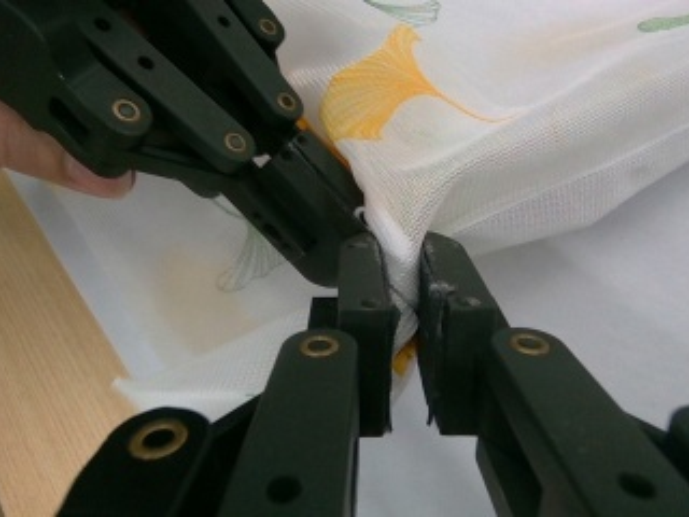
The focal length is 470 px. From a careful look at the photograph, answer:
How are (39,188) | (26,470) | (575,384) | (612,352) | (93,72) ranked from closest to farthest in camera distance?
(575,384)
(93,72)
(612,352)
(26,470)
(39,188)

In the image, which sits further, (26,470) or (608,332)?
(26,470)

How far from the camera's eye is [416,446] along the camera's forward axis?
0.139m

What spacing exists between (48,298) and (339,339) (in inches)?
7.86

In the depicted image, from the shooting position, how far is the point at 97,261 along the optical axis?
8.05 inches

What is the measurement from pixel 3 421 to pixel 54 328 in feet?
0.134

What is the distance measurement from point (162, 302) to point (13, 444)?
8.4 cm

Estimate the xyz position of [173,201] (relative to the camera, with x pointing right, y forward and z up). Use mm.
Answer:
(-75, 209, 25)

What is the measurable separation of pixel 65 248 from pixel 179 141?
0.135 m

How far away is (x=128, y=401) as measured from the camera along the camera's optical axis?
18.6 centimetres

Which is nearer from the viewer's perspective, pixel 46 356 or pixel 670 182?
pixel 670 182

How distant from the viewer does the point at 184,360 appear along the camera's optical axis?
0.570 ft

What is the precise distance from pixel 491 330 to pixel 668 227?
101 millimetres

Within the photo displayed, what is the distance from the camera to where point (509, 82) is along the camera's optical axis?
0.555 feet

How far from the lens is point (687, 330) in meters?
0.126

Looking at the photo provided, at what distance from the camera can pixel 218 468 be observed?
6.1cm

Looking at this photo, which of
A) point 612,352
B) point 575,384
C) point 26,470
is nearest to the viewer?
point 575,384

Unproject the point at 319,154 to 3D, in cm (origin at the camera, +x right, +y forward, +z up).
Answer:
(-0.5, 10.8, 2.4)

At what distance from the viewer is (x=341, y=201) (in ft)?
0.337

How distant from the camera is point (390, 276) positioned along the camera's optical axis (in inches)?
3.82

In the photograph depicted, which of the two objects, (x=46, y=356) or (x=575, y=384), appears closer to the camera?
(x=575, y=384)

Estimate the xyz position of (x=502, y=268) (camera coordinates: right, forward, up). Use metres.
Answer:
(0.053, 0.153, -0.003)

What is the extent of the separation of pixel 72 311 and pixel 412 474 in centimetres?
16.5
